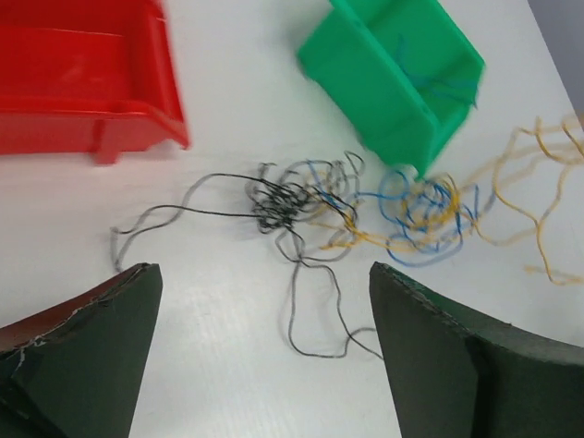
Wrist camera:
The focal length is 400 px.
Which one's nearer, the surface at (x=107, y=246) or the surface at (x=422, y=217)? Format: JSON
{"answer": "surface at (x=107, y=246)"}
the surface at (x=23, y=272) or the surface at (x=269, y=56) nearer to camera
Format: JSON
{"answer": "surface at (x=23, y=272)"}
Find the real distance, not the image one, between the surface at (x=269, y=56) and the surface at (x=107, y=246). [inches] Format: JSON
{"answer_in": 9}
Hey, which is nearer the camera, the surface at (x=372, y=236) or the surface at (x=239, y=339)? Format: JSON
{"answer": "surface at (x=239, y=339)"}
Give me the depth of the surface at (x=342, y=242). [inches] Format: JSON
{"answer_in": 14}
Could you tell me how far apart the surface at (x=23, y=272) and the surface at (x=372, y=236) really are, in inches? Format: JSON
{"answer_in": 11}
Roughly how far is the surface at (x=239, y=339) from the surface at (x=342, y=242) in the actual scene, in inches? Format: JSON
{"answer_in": 5}
